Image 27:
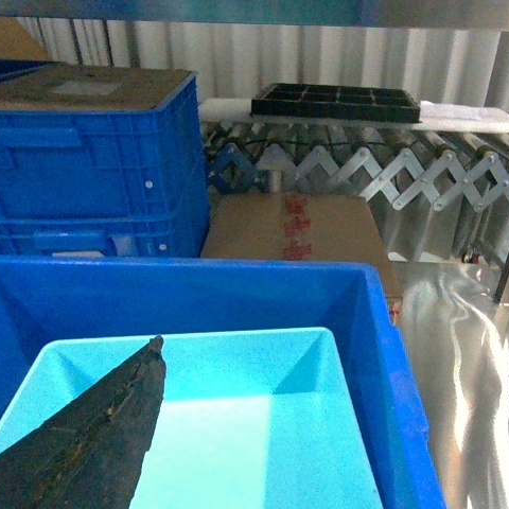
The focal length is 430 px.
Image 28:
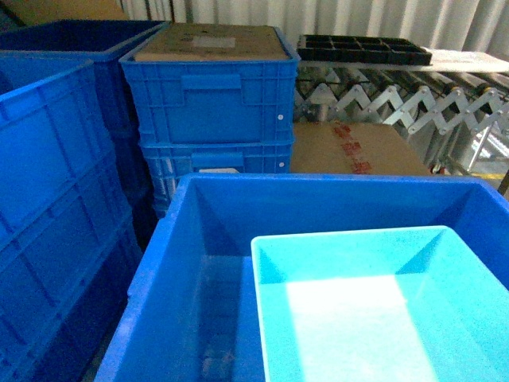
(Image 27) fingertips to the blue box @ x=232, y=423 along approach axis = 257 millimeters
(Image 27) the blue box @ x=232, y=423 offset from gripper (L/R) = left by 93 millimeters
